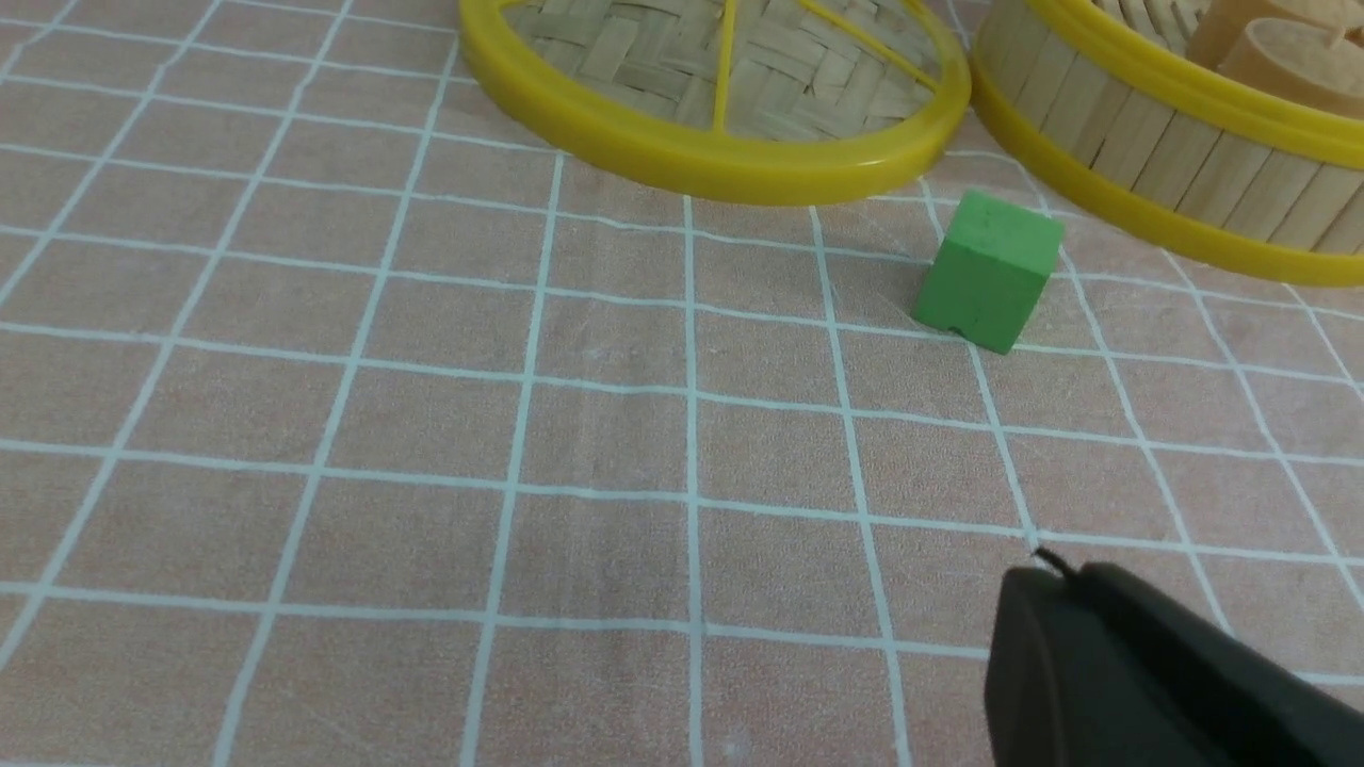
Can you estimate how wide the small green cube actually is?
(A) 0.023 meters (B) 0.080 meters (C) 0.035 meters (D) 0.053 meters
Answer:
(C)
